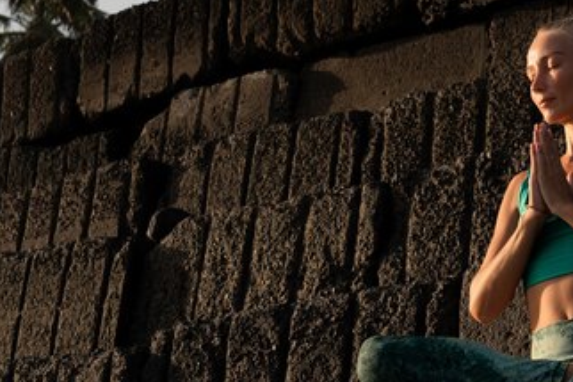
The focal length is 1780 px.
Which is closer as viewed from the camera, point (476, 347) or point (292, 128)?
point (476, 347)

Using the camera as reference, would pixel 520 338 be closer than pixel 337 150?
Yes

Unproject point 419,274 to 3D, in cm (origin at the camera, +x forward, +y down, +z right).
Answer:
(503, 24, 38)

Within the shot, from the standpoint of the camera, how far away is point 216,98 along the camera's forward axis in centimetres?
686

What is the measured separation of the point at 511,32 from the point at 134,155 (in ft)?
5.87

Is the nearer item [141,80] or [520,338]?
[520,338]

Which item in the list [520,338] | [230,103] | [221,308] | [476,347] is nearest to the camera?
[476,347]

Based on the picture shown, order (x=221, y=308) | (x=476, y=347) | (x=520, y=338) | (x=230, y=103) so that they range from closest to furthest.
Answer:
1. (x=476, y=347)
2. (x=520, y=338)
3. (x=221, y=308)
4. (x=230, y=103)

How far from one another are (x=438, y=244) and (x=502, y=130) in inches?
18.5

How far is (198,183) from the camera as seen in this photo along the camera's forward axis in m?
6.27

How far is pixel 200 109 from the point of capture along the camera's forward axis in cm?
692

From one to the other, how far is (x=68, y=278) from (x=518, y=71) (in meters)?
1.78

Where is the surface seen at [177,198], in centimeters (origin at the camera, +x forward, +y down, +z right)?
(635, 3, -39)

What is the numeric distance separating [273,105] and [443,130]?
1349 mm

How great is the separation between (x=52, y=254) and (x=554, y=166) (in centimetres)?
289

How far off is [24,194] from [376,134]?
1.87 m

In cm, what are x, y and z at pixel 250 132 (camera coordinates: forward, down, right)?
(621, -20, -13)

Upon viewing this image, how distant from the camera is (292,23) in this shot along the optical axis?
261 inches

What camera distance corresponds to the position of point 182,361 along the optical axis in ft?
17.3

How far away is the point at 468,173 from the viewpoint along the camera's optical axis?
196 inches

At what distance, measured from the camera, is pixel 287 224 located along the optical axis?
215 inches

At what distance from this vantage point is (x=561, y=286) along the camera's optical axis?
3.65 meters

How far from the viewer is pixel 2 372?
19.5ft
